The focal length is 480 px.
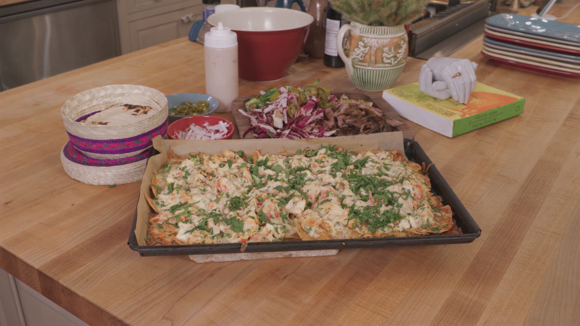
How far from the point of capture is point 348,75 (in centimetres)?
183

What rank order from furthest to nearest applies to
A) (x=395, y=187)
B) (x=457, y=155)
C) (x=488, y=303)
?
(x=457, y=155), (x=395, y=187), (x=488, y=303)

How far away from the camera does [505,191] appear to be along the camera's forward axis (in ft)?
3.82

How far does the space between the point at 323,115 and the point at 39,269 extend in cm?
84

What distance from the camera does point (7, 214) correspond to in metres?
1.03

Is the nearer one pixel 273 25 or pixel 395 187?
pixel 395 187

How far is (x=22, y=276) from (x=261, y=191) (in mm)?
488

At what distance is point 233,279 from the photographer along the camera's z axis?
0.87 m

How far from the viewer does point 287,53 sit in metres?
1.72

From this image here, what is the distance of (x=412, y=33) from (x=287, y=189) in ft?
4.30

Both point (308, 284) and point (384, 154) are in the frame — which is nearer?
point (308, 284)

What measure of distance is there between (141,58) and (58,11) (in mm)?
1317

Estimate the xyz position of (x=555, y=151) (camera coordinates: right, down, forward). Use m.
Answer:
(0.75, -0.03, 1.36)

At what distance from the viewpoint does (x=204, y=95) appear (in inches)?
59.1

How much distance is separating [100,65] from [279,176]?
116 centimetres

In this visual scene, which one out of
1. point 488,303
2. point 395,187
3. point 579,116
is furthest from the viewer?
point 579,116

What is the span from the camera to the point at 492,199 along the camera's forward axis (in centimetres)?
113

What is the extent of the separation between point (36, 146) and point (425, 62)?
1.51m

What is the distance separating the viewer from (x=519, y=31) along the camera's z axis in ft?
6.08

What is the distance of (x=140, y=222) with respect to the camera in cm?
90

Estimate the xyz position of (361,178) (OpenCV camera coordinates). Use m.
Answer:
(0.16, 0.03, 1.06)

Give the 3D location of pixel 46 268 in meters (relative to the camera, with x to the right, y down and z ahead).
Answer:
(-0.45, 0.19, 0.88)
